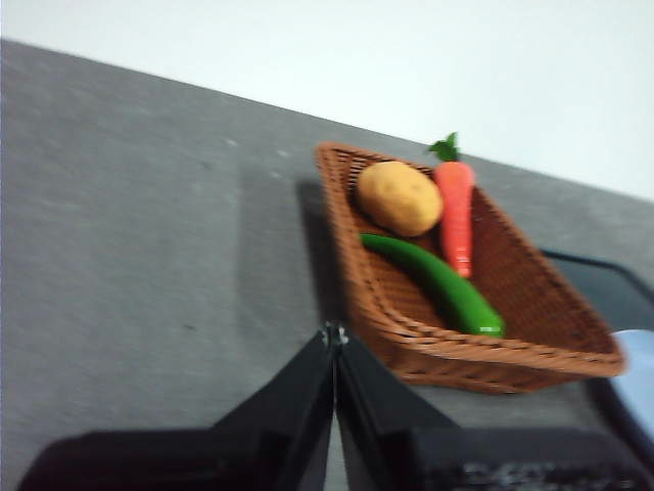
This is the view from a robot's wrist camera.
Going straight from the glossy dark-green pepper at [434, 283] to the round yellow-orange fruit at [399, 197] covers 10 cm.
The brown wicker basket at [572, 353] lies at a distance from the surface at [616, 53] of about 77 cm.
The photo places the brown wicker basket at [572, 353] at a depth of 29 cm.
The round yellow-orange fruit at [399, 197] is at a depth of 43 cm.
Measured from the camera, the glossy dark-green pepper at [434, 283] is 37 cm away.
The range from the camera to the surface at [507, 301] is 40 cm.
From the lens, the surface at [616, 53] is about 83 cm away.
